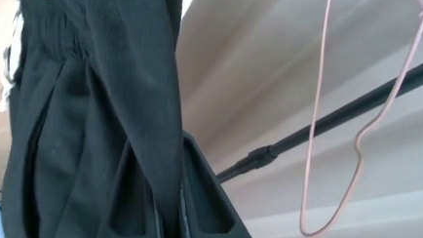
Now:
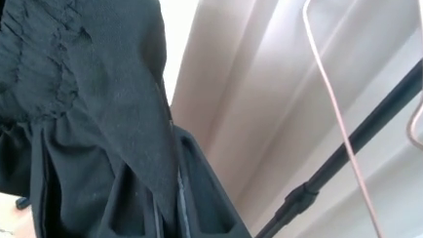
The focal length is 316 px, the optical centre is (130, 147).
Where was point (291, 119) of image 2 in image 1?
[283, 80]
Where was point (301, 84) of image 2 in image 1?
[305, 49]
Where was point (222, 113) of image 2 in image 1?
[223, 55]
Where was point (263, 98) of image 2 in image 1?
[265, 52]
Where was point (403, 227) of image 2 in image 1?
[336, 198]
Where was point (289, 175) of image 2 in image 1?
[263, 130]
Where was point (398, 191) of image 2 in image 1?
[344, 169]
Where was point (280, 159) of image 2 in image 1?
[260, 113]
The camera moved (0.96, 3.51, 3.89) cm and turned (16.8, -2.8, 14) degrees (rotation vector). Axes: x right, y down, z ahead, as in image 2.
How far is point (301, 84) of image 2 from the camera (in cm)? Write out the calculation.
In image 1: (305, 49)
Lens distortion: small
Without the rotation = (305, 49) rotated by (-16.8, 2.8, -14) degrees = (297, 103)
Disparity in y = 103 - 84 = 19 px
Pixels from centre = 103 - 147 = -44 px
Depth = (focal length × move down - pixels from centre × move ahead) / disparity = (316 × 3.51 - (-44) × 3.89) / 19 = (1109.16 - (-171.16)) / 19 = 1280.32 / 19 = 67.4 cm
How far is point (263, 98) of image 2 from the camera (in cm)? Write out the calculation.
In image 1: (265, 52)
Lens distortion: small
Without the rotation = (265, 52) rotated by (-16.8, 2.8, -14) degrees = (260, 115)
Disparity in y = 115 - 98 = 17 px
Pixels from centre = 115 - 147 = -32 px
Depth = (focal length × move down - pixels from centre × move ahead) / disparity = (316 × 3.51 - (-32) × 3.89) / 17 = (1109.16 - (-124.48)) / 17 = 1233.64 / 17 = 72.6 cm
